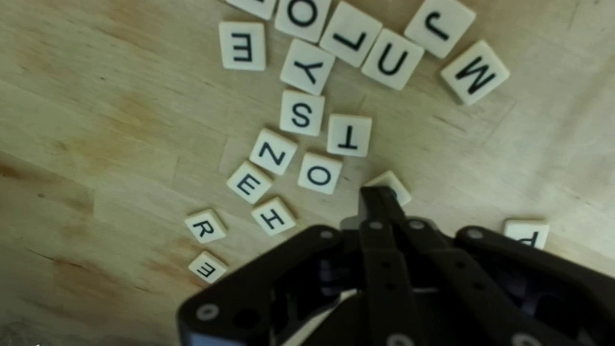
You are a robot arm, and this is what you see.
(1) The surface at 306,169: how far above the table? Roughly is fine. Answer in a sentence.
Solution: It's 0 mm up.
